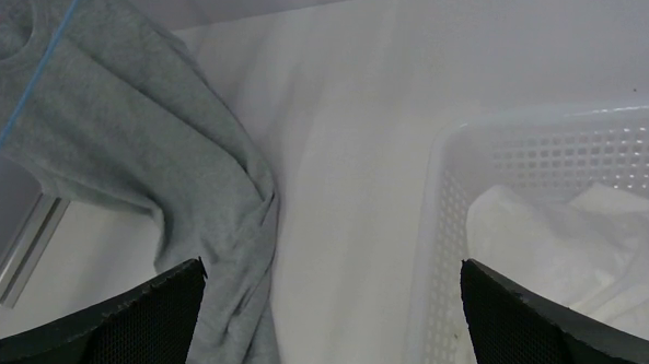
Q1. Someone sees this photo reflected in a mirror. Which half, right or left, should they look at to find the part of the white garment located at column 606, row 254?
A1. left

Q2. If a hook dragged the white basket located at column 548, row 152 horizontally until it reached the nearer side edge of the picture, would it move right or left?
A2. right

